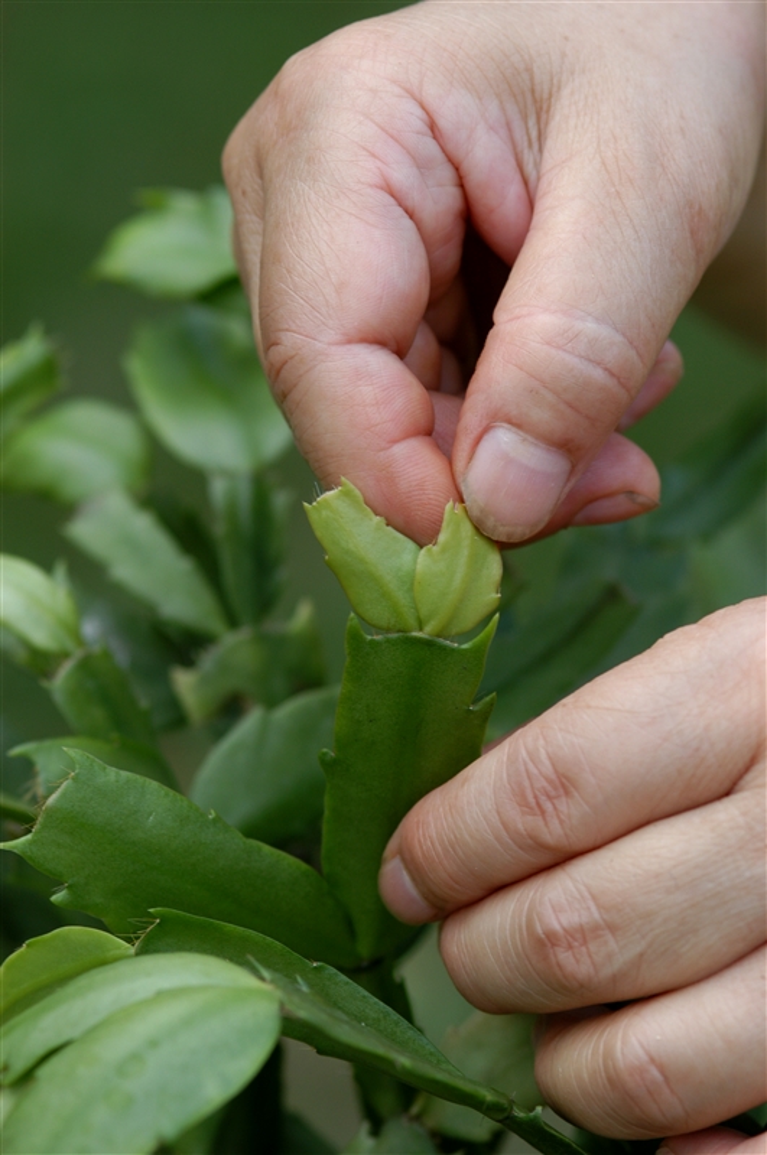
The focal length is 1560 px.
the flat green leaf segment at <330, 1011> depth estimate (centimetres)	17.3
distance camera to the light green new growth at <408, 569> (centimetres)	19.8
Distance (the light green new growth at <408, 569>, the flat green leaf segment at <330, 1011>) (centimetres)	5.6
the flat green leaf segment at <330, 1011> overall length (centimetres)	4.7
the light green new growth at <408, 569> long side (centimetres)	2.7
